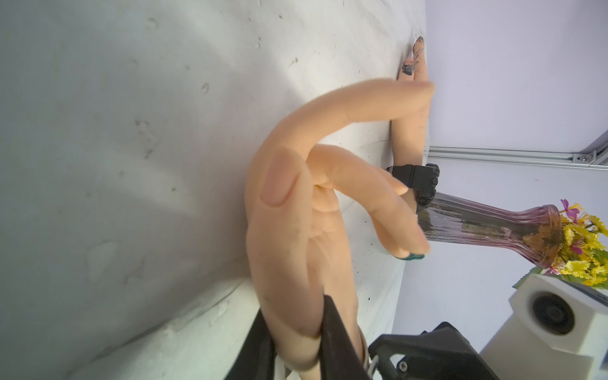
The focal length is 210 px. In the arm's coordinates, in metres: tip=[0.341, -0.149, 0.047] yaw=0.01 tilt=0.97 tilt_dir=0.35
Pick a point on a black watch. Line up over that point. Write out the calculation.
Black watch: at (419, 177)
Spot straight below the gripper: (249, 281)
Gap right in the picture ≈ 0.230 m
Gap up in the picture ≈ 0.028 m
Picture right, in the arm's axes = (cos(yaw), sin(yaw)) = (cos(0.01), sin(0.01)) = (1.000, 0.010)
Picture up, in the arm's axes = (-sin(yaw), cos(yaw)) = (-0.010, 1.000)
Move = gap right · picture right + gap up · picture up = 0.230 · (1.000, 0.010) + 0.028 · (-0.010, 1.000) = (0.230, 0.030) m
Target = tip + move = (0.341, -0.149) + (0.230, 0.030) = (0.571, -0.119) m
Length of the move = √(0.230² + 0.030²) = 0.232 m
Lined up already (within 0.02 m)? 0.232 ≥ 0.02, so no
